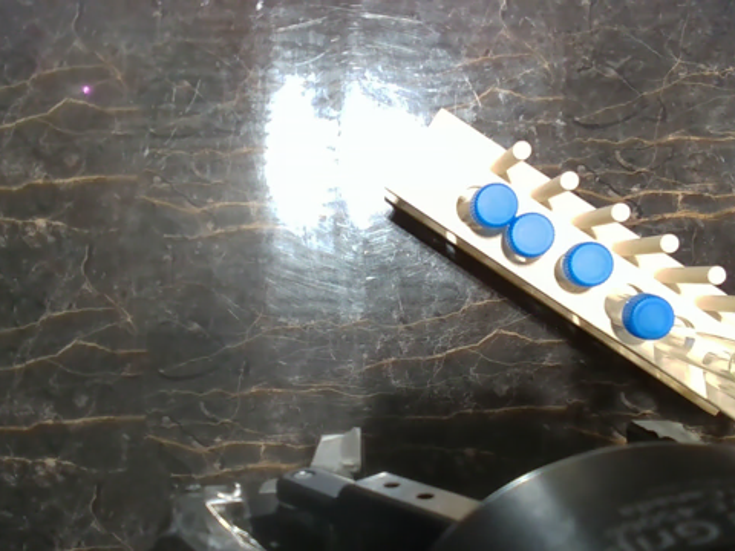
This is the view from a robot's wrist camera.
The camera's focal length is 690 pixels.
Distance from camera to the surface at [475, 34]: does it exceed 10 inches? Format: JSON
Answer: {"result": true}
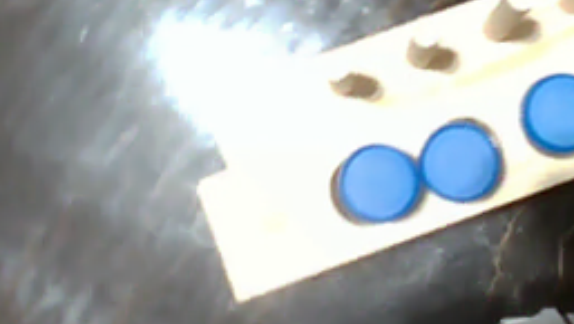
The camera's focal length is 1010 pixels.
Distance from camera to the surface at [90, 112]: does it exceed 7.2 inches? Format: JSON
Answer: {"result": true}
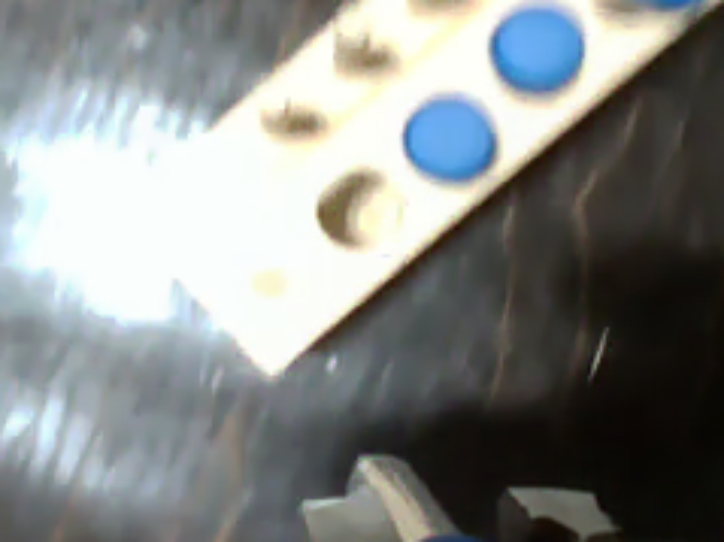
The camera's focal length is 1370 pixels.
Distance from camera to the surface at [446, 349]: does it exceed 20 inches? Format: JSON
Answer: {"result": false}
